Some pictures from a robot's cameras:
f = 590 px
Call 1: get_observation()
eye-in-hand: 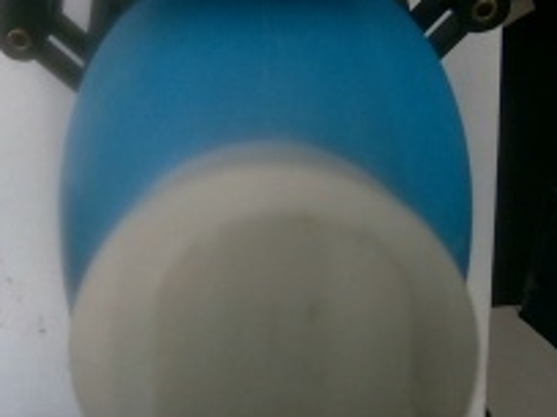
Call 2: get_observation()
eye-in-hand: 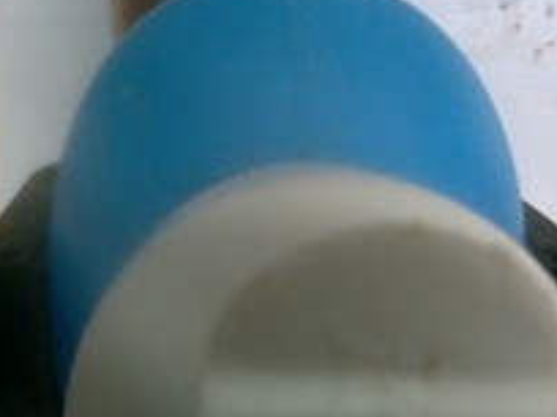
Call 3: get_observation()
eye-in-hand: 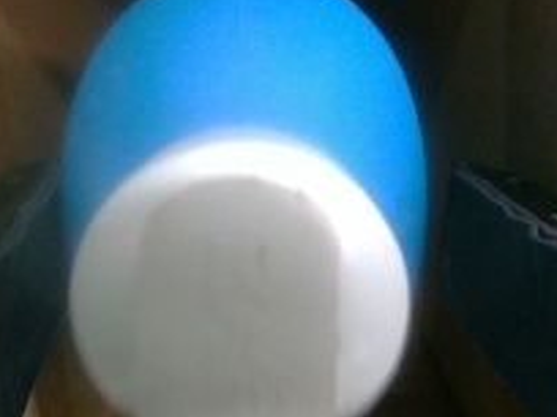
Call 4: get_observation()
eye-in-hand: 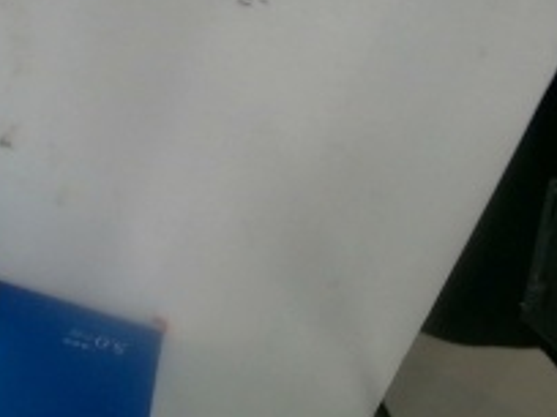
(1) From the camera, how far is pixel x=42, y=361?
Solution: 28.1cm from the camera.
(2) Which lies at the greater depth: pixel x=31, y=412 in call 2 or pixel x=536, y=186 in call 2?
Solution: I'd go with pixel x=536, y=186 in call 2.
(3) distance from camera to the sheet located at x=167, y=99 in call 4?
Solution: Looks like 29.8cm.
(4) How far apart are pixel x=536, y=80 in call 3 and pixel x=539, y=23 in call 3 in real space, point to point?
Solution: Around 0.9cm.
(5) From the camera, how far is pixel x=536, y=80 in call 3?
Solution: Around 10.4cm.
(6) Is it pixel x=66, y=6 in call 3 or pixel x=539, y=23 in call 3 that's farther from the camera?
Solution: Pixel x=66, y=6 in call 3, I'd say.
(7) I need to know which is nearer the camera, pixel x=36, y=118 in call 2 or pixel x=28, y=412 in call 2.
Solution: Pixel x=28, y=412 in call 2 is nearer.
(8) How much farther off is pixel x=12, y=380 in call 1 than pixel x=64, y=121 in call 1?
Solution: 4.3cm behind.
